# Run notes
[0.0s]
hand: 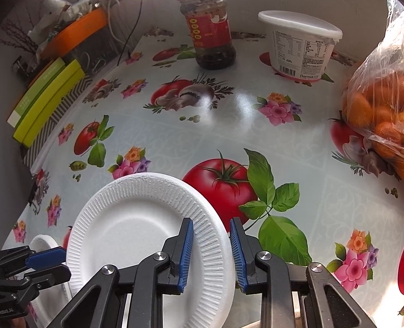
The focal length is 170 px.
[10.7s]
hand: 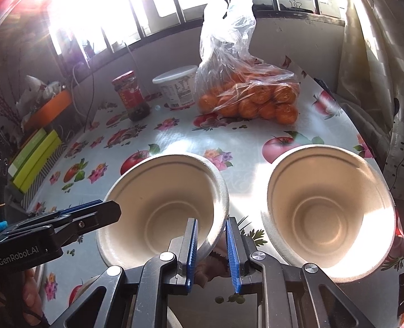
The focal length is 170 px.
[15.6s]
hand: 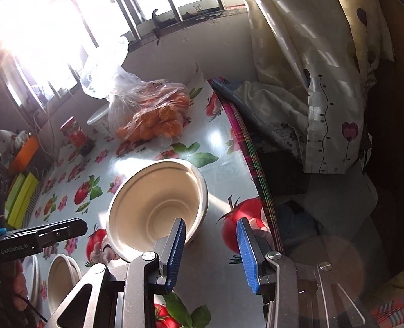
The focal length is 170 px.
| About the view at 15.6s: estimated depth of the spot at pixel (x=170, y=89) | 0.349 m |
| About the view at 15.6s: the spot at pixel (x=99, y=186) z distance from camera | 0.337 m |
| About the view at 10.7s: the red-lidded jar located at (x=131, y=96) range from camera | 0.402 m |
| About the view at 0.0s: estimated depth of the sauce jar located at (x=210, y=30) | 0.186 m |
